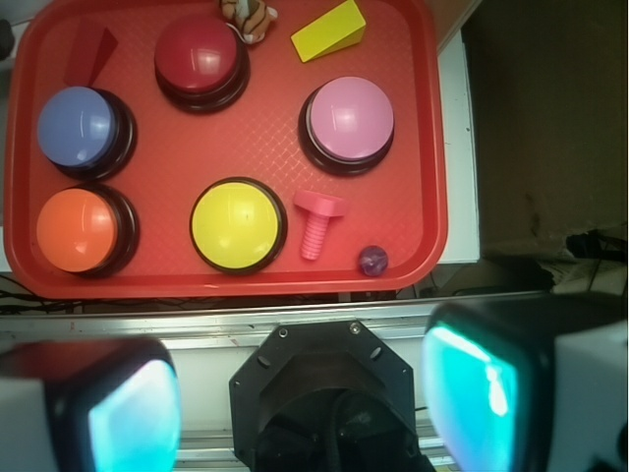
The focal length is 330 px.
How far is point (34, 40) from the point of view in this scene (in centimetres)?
29.2

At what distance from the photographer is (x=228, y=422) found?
0.944 ft

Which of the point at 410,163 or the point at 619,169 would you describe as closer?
the point at 619,169

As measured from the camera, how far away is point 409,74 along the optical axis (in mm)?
308

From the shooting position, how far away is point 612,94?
0.21 meters

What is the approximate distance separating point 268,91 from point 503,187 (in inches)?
10.28

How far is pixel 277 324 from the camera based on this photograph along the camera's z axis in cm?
28.7

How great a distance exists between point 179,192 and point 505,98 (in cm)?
33.3

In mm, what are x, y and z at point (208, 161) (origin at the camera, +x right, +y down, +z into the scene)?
(-83, -73, 299)

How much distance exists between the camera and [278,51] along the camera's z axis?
0.30m

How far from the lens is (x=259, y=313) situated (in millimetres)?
288

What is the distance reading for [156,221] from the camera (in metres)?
0.30

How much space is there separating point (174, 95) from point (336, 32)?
0.16m

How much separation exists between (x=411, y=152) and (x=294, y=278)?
162mm

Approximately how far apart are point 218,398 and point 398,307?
0.601 feet

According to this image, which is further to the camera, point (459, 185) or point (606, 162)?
point (459, 185)

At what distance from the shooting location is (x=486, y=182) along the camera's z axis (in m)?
0.35

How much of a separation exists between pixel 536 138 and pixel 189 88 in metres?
0.32

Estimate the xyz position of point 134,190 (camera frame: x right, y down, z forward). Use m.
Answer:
(-0.153, -0.047, 0.297)

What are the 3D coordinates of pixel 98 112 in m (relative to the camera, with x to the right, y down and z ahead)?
(-0.175, -0.112, 0.273)
